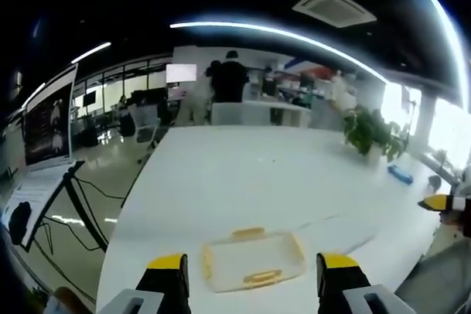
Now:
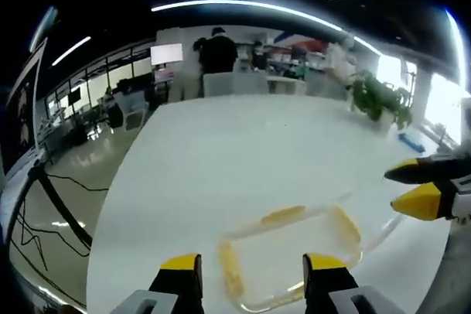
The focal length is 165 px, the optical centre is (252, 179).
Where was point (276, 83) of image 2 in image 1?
[283, 111]
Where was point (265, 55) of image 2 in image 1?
[275, 81]
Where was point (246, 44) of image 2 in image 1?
[258, 69]
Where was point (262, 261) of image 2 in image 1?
[231, 262]
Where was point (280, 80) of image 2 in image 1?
[287, 108]
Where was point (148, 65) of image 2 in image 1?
[162, 79]
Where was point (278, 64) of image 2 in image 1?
[287, 91]
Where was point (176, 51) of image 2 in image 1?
[190, 71]
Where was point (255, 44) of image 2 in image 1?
[266, 69]
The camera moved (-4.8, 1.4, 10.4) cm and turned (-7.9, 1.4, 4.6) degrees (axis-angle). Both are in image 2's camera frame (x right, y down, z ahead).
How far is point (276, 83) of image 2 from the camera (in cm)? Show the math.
In image 1: (283, 111)
Lens distortion: too large to triangulate
Depth ≈ 306.0 cm
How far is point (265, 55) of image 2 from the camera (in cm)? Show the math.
In image 1: (275, 81)
Lens distortion: too large to triangulate
Depth ≈ 345.8 cm
